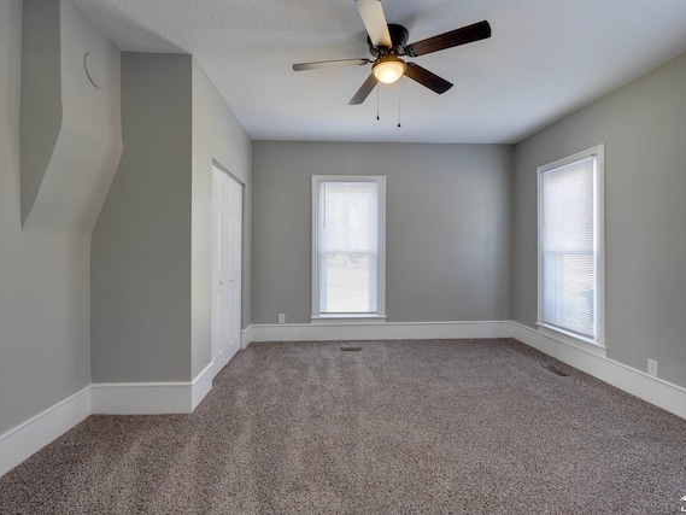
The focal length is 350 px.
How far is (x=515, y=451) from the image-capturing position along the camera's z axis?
2045 mm

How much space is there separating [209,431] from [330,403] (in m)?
0.89

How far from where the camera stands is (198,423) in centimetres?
236

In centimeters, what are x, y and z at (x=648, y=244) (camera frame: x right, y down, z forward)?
(243, -11, 277)

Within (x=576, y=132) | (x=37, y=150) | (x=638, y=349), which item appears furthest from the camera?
(x=576, y=132)

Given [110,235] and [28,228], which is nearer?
[28,228]

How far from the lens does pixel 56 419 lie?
2.18 m

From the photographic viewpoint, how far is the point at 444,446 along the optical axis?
2.09 meters

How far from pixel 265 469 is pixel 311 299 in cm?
270

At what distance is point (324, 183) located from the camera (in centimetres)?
454

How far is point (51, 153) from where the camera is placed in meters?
1.97

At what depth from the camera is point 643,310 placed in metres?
2.81

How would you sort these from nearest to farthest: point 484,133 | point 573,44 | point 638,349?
1. point 573,44
2. point 638,349
3. point 484,133

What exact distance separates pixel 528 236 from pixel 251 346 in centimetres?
369

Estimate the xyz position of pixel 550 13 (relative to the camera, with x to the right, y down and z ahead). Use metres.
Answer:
(1.24, -1.46, 2.08)

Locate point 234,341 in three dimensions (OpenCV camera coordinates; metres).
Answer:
(-1.21, 0.94, 3.84)

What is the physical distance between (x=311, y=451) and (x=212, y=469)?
544 millimetres

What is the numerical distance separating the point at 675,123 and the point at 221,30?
10.8 ft

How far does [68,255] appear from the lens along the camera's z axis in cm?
229

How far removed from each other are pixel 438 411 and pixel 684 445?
144cm

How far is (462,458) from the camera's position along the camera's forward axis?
1972 mm

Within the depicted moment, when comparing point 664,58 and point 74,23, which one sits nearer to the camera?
point 74,23

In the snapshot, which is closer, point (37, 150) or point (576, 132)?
point (37, 150)
